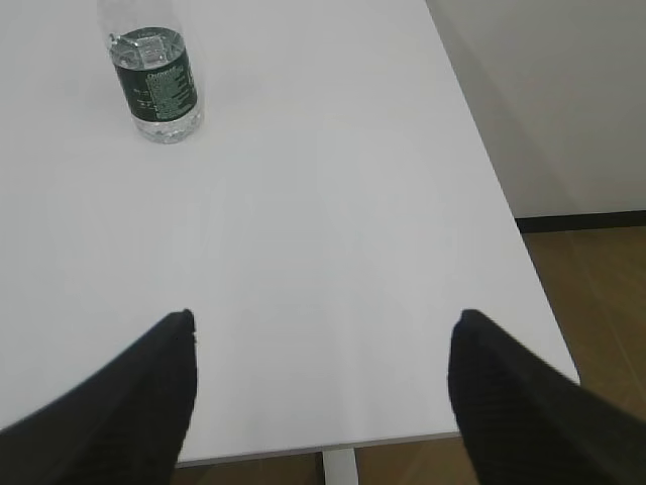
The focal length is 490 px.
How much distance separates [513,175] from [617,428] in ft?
3.61

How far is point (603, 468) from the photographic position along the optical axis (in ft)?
0.20

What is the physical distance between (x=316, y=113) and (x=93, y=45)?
0.25 metres

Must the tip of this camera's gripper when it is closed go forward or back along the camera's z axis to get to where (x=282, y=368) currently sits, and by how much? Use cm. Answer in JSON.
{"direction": "forward", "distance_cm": 21.6}

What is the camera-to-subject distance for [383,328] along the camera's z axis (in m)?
0.36

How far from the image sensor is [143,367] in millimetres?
90

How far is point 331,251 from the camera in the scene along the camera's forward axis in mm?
395

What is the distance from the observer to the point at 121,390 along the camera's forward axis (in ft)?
0.27

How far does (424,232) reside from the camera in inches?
16.11

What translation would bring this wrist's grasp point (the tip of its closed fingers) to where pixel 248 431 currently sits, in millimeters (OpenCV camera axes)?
(-47, 104, 190)

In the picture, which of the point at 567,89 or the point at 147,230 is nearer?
the point at 147,230

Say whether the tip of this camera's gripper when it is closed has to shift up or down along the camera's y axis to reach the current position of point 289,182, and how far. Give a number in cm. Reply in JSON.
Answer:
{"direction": "up", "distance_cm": 6.2}

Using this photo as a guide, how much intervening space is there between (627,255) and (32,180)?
1.39m

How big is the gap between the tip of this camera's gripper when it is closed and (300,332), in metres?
0.24

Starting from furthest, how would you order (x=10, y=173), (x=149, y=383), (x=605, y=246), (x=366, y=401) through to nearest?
(x=605, y=246), (x=10, y=173), (x=366, y=401), (x=149, y=383)

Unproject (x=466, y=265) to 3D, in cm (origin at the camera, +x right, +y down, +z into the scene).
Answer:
(11.1, 3.2, 39.1)

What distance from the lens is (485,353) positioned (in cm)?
9.7

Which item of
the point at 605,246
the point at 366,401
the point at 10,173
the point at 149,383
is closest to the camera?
the point at 149,383

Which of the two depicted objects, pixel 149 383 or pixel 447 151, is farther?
pixel 447 151

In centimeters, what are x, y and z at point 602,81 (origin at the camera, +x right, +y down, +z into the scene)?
(48.7, -25.2, 88.0)

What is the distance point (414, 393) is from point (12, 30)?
53.9 cm

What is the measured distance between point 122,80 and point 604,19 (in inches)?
28.64

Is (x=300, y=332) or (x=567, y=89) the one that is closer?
(x=300, y=332)

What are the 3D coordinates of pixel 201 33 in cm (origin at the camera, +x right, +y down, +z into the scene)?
(-13.6, -20.8, 54.5)

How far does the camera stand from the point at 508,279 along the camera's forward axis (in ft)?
1.26

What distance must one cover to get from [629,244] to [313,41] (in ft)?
3.87

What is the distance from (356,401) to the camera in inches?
12.82
